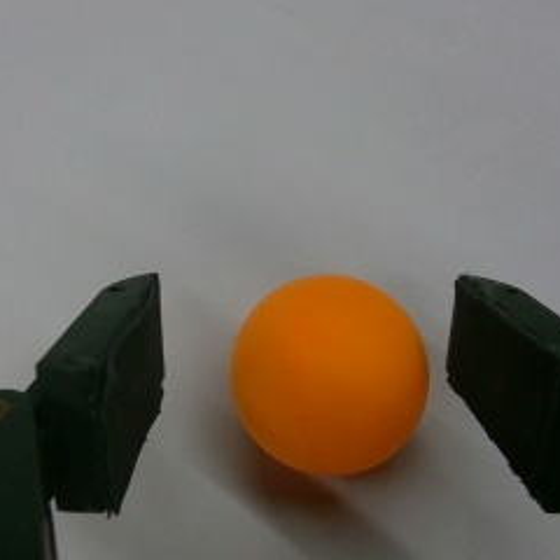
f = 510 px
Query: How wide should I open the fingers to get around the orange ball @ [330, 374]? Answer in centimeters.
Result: 3.7
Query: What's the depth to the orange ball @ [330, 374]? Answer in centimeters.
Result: 8.7
